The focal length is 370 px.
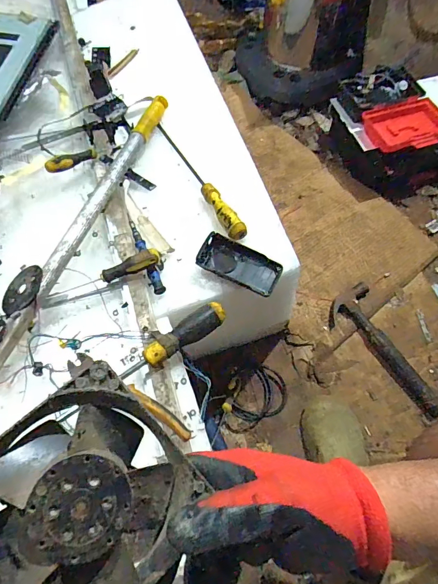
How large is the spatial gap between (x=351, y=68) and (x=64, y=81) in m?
0.803

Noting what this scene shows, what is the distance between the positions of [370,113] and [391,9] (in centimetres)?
30.5

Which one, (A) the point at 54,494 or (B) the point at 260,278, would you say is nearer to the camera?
(A) the point at 54,494

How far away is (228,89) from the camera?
119.2 centimetres

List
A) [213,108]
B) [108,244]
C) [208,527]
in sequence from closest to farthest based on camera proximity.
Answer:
1. [208,527]
2. [108,244]
3. [213,108]

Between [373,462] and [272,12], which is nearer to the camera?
[373,462]

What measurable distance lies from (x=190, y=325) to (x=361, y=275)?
1.843 feet

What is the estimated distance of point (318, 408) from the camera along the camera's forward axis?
70.1 cm

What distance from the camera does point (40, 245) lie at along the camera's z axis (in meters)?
0.643

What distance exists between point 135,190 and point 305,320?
44.6 centimetres

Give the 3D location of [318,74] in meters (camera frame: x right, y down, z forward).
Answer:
(0.302, -0.662, 1.138)

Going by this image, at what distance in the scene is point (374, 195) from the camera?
3.278 feet

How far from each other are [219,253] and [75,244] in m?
0.205

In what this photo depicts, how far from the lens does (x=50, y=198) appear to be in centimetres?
63.0

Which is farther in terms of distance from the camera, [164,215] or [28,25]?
[28,25]

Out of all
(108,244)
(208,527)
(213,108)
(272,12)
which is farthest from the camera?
(272,12)

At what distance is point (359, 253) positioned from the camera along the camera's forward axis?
91.1cm

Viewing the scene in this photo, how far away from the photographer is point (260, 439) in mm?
722

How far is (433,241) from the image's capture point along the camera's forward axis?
38.28 inches

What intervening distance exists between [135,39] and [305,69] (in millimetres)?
596

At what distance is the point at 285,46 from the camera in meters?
1.146

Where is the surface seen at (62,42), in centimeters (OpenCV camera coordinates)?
(-32.6, -52.1, 78.1)

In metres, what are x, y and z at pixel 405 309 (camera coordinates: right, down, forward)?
(0.429, 0.040, 0.859)
